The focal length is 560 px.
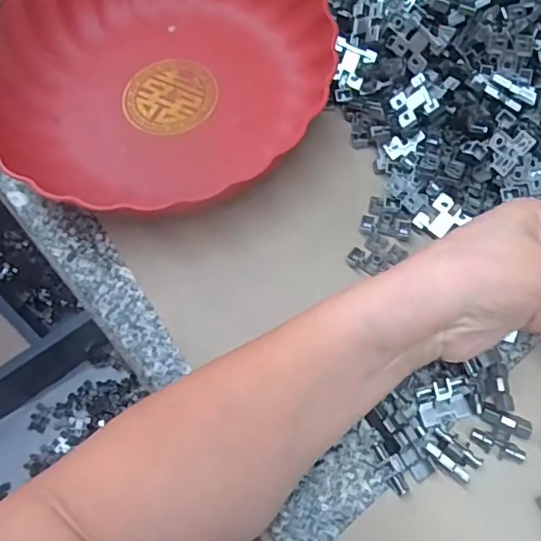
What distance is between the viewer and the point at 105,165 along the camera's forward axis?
15.94 inches

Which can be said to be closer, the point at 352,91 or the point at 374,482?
the point at 374,482

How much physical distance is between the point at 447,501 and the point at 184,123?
0.308m

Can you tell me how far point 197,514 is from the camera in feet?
0.906

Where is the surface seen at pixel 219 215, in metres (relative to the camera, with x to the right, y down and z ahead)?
(-0.032, -0.036, 0.370)

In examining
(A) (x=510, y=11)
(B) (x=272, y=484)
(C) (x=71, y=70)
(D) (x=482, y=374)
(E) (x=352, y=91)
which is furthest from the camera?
(C) (x=71, y=70)

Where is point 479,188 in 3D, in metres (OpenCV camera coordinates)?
(0.137, -0.054, 0.355)

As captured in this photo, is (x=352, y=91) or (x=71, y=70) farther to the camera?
(x=71, y=70)

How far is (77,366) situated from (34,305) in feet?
0.782

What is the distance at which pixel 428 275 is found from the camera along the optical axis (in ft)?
0.788

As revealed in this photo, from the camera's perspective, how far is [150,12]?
46.5cm

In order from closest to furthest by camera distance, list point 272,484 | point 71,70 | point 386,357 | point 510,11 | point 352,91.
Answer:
1. point 386,357
2. point 272,484
3. point 510,11
4. point 352,91
5. point 71,70

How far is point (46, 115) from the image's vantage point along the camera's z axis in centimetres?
42.4

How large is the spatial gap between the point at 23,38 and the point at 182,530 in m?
0.366

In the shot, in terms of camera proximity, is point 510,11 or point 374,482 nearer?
point 374,482

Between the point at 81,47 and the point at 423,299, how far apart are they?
35.5 cm

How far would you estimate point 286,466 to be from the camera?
0.275 m

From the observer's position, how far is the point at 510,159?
33.1 centimetres

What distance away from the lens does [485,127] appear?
34.2 cm

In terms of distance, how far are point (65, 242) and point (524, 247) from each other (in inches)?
11.49

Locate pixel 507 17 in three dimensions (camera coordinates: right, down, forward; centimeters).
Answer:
(15.6, -16.6, 35.5)

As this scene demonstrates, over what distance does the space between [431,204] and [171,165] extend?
0.184 meters

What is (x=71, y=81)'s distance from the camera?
0.445 m
